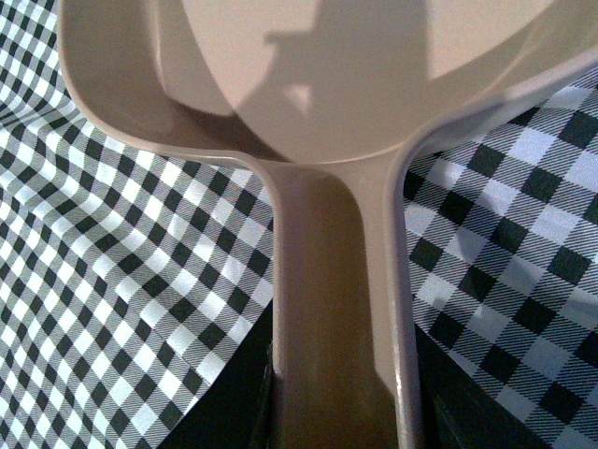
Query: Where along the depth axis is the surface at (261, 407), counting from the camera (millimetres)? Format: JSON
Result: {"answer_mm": 66}
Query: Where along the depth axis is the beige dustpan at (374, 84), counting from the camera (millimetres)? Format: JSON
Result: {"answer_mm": 156}
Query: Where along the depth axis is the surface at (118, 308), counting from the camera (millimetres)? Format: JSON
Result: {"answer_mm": 202}
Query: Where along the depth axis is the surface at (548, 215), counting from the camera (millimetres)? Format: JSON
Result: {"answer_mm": 127}
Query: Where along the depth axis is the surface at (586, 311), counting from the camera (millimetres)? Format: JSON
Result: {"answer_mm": 121}
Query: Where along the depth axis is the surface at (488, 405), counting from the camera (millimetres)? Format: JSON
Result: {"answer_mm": 66}
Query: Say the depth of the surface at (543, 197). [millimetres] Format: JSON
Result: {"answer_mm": 128}
